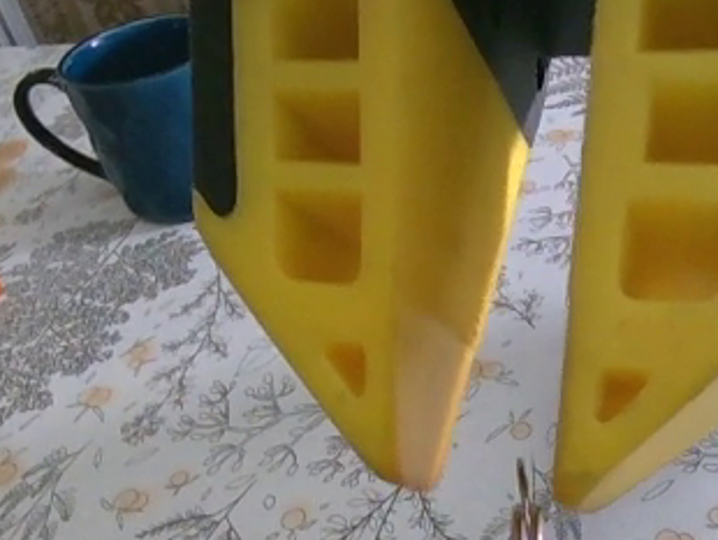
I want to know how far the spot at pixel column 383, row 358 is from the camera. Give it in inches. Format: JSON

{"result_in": 3.8}

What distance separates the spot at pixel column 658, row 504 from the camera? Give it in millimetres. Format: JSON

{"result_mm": 295}

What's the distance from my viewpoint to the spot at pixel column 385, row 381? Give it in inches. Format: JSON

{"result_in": 3.8}

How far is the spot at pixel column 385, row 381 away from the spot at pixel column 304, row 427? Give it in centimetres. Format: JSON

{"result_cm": 27.4}

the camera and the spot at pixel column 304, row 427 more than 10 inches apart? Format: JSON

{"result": true}

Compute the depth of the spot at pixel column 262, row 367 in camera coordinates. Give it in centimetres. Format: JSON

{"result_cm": 40.3}

